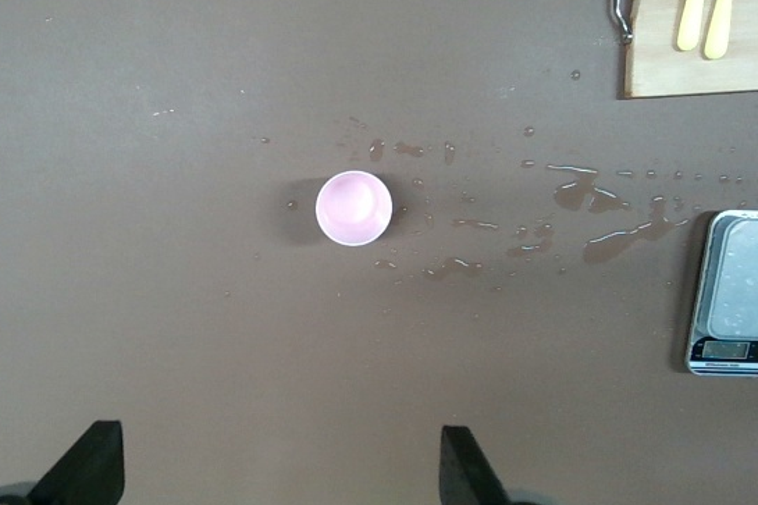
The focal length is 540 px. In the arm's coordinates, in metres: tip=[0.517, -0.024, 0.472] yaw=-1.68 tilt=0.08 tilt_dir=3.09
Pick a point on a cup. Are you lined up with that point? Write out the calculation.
Cup: at (353, 207)
Spot straight below the gripper: (306, 238)
Gap right in the image ≈ 0.053 m
Gap up in the image ≈ 0.039 m
Image right, in the arm's axes = (cos(yaw), sin(yaw)) = (cos(-1.68), sin(-1.68)) = (-0.109, -0.994)
Image up, in the arm's axes = (-sin(yaw), cos(yaw)) = (0.994, -0.109)
Move = gap right × image right + gap up × image up = 0.053 × (-0.109, -0.994) + 0.039 × (0.994, -0.109) = (0.033, -0.057) m
Target = tip + move = (0.517, -0.024) + (0.033, -0.057) = (0.550, -0.081) m
Distance to move = √(0.033² + (-0.057)²) = 0.066 m
Lined up (within 0.02 m)? 0.066 ≥ 0.02, so no
